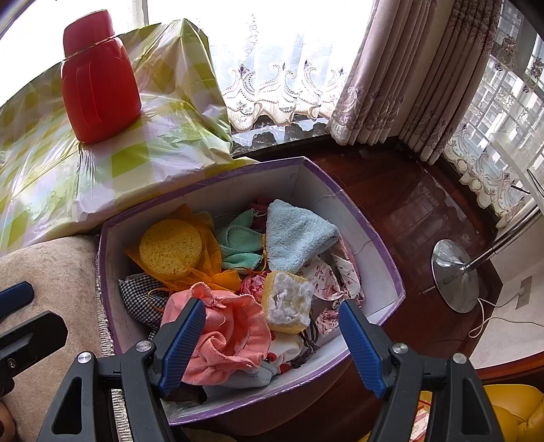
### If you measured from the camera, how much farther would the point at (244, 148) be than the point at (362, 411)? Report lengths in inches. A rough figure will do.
22

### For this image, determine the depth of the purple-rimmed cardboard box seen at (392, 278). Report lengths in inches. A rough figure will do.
9

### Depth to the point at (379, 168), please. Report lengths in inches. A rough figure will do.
52

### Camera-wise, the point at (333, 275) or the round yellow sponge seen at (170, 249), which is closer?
round yellow sponge seen at (170, 249)

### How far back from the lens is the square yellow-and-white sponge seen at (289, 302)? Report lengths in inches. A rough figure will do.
9

